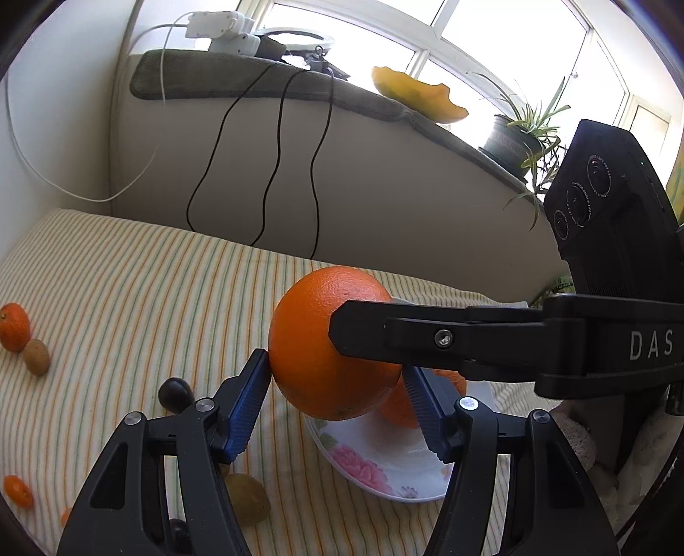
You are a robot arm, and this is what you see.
Between pixel (398,450) and pixel (296,154), the more distant from the lens is pixel (296,154).
As for pixel (523,295) and pixel (208,222), the farther away is pixel (523,295).
Of the pair pixel (334,493) and pixel (297,184), the one farther out is pixel (297,184).
From the look of it, pixel (341,274) is 11cm from the camera.
The segment joining pixel (297,184) and pixel (398,450) has a length of 36cm.
The direct distance between pixel (296,154) and pixel (334,493) works out to 38cm.
From pixel (341,274) to pixel (208,222) it is 36cm.
